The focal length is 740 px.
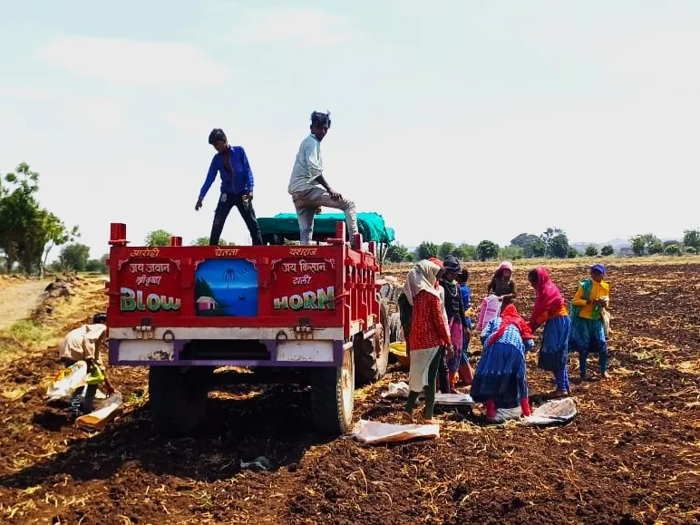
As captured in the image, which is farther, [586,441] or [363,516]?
[586,441]

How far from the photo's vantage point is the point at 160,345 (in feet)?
21.7

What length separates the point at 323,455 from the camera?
6.52m

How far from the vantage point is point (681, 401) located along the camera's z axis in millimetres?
8773

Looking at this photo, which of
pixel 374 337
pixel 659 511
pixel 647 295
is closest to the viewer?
pixel 659 511

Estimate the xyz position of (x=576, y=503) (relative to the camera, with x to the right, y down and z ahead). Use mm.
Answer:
(1525, 1626, 5020)

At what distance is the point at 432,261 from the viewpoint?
7.63 metres

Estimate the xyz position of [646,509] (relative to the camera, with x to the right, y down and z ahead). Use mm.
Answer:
(1983, 1647, 4973)

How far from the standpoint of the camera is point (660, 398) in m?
8.93

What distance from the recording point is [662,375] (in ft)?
33.9

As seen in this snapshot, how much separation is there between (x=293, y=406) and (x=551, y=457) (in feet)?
11.1

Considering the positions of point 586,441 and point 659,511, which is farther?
point 586,441

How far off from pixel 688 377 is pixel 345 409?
555cm

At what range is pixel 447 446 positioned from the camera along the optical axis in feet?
21.7

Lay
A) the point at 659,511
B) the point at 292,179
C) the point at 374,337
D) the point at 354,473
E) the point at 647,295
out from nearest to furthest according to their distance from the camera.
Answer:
1. the point at 659,511
2. the point at 354,473
3. the point at 292,179
4. the point at 374,337
5. the point at 647,295

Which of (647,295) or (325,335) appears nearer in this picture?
(325,335)

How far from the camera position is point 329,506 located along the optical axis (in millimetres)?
5281

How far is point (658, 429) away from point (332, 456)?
3.29 metres

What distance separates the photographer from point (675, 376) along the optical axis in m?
10.3

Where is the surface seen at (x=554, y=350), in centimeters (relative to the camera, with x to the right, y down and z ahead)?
(238, 102, 867)

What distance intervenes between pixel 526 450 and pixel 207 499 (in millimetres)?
2726

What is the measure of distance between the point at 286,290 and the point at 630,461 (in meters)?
3.23

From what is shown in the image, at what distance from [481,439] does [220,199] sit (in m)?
3.76
